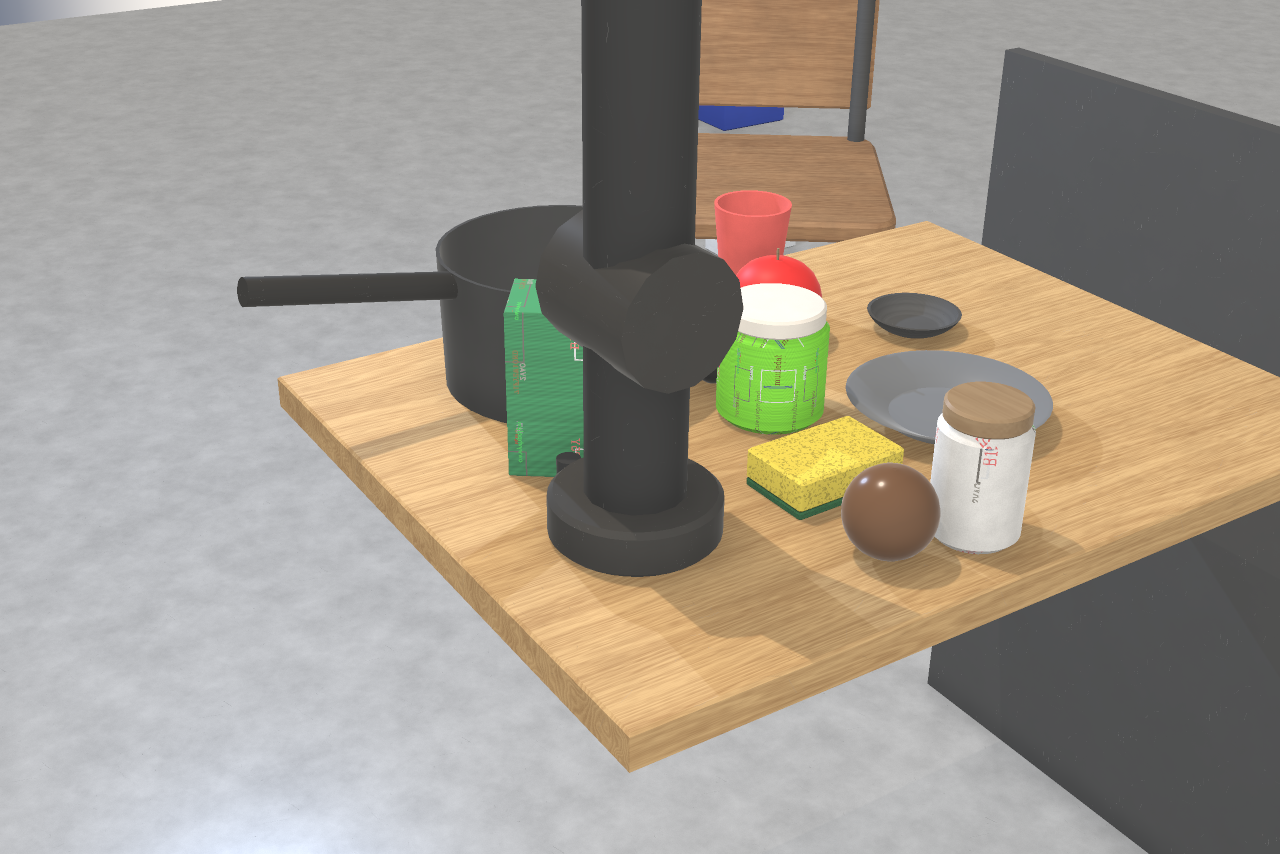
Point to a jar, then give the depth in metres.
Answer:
(776,361), 1.182 metres

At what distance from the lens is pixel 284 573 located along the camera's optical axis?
7.290 feet

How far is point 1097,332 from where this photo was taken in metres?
1.398

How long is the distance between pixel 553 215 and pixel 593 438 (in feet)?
1.213

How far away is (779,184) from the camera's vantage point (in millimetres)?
2347

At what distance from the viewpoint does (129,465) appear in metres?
2.493

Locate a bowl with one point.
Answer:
(914, 314)

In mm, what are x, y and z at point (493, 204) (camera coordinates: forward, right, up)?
(3594, -340, 516)

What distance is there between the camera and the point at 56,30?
498.4 cm

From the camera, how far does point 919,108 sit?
4.325m

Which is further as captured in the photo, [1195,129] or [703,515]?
[1195,129]

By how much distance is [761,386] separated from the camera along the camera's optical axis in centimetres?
119.3

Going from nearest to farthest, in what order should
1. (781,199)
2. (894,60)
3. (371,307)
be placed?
(781,199), (371,307), (894,60)

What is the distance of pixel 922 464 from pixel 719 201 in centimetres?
35.6

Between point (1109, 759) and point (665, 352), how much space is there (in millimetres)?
1034

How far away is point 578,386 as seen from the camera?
3.666 feet

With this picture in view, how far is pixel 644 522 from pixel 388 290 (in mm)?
289

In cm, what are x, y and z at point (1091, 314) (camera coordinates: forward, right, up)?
(143.4, 41.8, 10.4)

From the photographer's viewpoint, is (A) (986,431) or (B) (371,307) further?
(B) (371,307)
